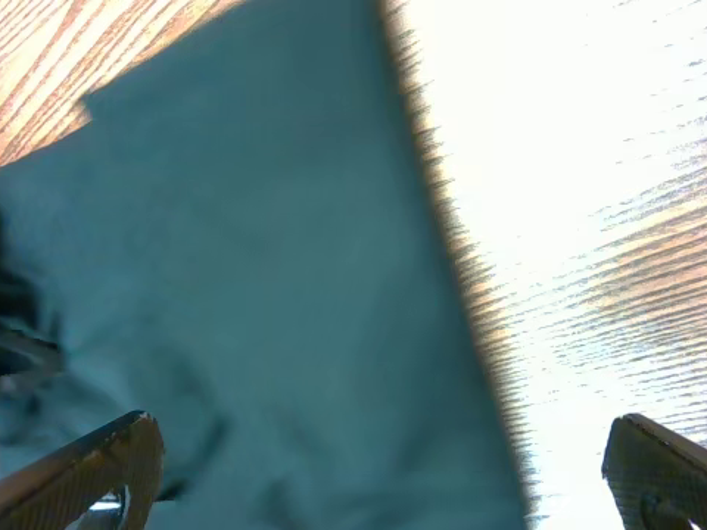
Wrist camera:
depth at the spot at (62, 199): 29.6 centimetres
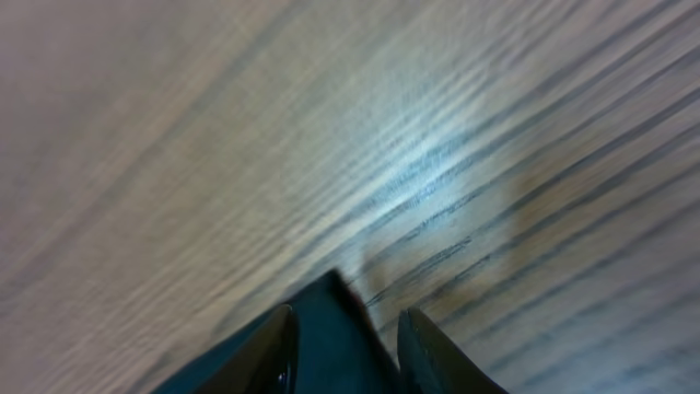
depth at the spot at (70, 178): 19.5 centimetres
